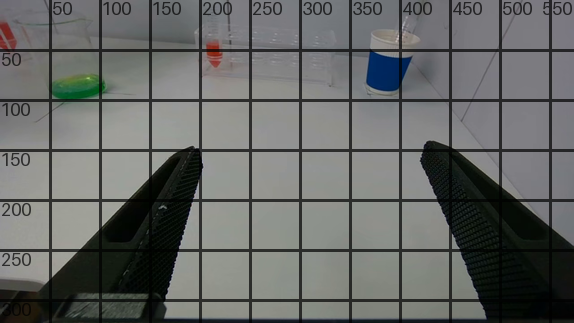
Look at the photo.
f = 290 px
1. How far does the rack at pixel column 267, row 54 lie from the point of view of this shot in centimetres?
61.7 cm, roughly.
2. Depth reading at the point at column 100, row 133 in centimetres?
It's about 36.6 cm away.
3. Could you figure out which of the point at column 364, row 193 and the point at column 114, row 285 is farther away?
The point at column 364, row 193 is the more distant one.
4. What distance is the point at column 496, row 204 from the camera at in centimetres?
It's 8.7 cm away.
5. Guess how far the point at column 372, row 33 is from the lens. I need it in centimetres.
Somewhere near 47.2 cm.
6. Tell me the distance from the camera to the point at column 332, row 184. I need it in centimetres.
31.8 cm, roughly.
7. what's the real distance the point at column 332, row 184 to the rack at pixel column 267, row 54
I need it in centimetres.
Around 40.4 cm.
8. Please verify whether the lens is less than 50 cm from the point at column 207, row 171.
yes
